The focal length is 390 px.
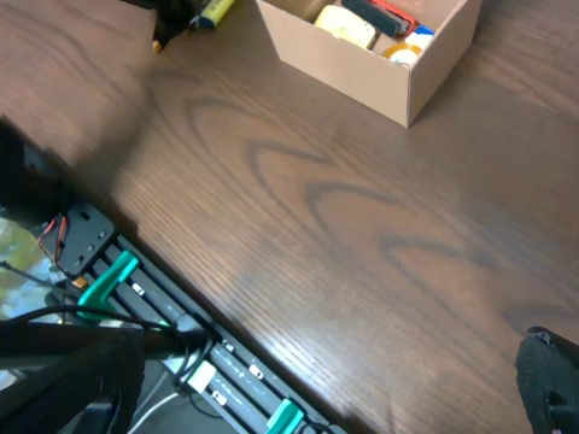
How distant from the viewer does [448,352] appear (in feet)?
1.139

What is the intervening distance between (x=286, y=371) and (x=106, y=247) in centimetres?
23.7

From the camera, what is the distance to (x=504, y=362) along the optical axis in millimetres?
332

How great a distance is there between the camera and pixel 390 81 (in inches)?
15.14

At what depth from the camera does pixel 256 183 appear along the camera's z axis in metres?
0.453

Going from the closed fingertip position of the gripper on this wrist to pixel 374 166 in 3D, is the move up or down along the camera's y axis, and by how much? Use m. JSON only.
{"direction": "up", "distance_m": 0.089}

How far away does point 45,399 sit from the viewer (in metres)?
0.069

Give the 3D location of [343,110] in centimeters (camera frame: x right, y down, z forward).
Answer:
(6.4, -12.5, 45.5)

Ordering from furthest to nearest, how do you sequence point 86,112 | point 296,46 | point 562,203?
point 86,112 → point 296,46 → point 562,203

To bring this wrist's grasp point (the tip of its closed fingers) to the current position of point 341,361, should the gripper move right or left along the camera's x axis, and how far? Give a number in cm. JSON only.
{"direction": "right", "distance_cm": 4.2}

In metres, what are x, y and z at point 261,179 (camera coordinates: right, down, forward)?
(-0.031, -0.044, 0.453)

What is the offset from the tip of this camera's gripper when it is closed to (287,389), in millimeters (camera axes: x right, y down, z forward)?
(-9, 122, 261)

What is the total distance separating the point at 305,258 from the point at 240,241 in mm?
76

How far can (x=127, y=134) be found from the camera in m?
0.523

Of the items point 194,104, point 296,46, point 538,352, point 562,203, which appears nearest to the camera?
point 538,352

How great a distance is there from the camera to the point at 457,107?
0.420 meters

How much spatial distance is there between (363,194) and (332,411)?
0.215 m

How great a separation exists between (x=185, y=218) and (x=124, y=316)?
0.397ft

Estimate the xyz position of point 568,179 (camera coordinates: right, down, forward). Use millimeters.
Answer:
(280, -38, 366)

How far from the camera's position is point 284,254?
16.43 inches

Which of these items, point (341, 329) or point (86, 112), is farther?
point (86, 112)

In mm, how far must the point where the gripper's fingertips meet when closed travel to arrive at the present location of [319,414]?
290

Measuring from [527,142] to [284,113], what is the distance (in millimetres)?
273

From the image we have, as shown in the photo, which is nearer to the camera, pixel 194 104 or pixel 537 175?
pixel 537 175

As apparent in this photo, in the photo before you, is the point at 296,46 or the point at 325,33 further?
the point at 296,46

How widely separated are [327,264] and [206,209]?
15.6cm

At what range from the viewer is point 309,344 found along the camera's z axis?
382 mm
